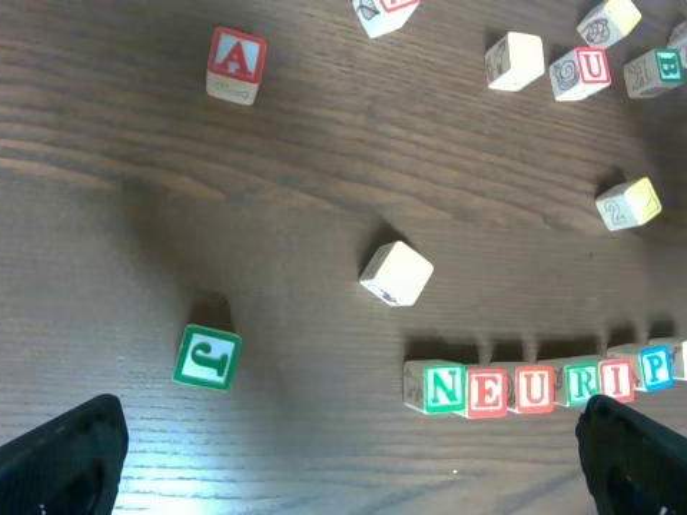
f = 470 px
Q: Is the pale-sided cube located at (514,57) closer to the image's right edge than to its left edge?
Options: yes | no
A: yes
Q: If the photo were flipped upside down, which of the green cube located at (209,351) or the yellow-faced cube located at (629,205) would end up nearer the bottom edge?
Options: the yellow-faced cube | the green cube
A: the yellow-faced cube
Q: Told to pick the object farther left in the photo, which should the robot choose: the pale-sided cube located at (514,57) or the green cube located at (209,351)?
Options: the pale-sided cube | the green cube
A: the green cube
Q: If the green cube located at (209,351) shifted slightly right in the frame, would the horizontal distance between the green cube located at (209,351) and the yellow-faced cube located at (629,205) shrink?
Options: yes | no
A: yes
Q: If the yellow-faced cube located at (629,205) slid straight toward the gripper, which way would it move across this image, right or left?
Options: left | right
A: left
